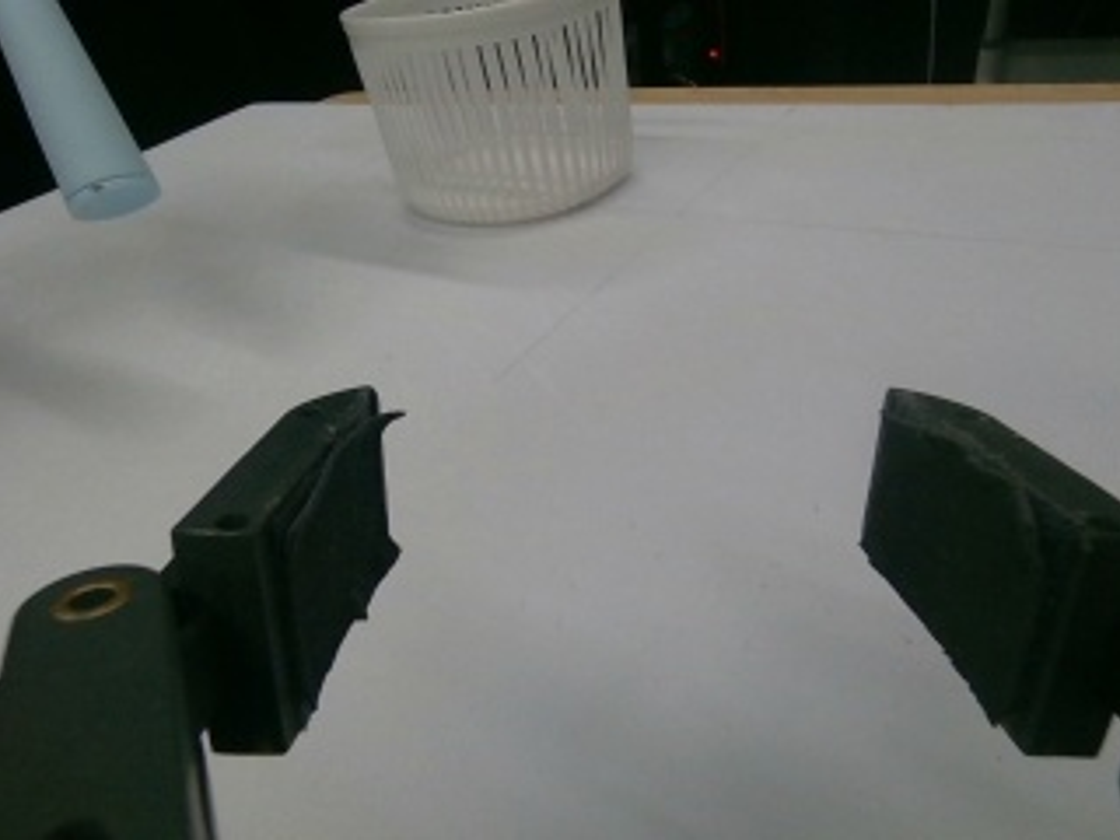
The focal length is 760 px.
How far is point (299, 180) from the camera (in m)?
0.481
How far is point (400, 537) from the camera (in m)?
0.204
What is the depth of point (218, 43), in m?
0.845
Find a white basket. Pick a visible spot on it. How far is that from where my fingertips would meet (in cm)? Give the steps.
Where the fingertips would meet: pixel (625, 464), depth ≈ 11.2 cm
White basket: pixel (491, 75), depth ≈ 31.5 cm
Ahead = object depth − fingertip depth = 31.5 − 11.2 = 20.3 cm
Right of the fingertips ≈ -3.9 cm
Down from the fingertips ≈ -14.9 cm
Total distance = √(ahead² + right² + down²) = √(20.3² + (-3.9)² + (-14.9)²) = 25.5 cm
